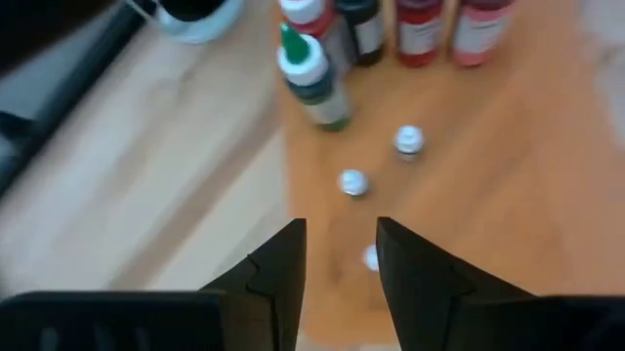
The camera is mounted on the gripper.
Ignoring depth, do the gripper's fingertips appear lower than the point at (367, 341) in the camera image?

no

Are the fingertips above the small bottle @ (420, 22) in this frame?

no

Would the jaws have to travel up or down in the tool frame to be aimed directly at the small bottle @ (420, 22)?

up

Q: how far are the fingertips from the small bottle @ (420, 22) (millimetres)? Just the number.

180

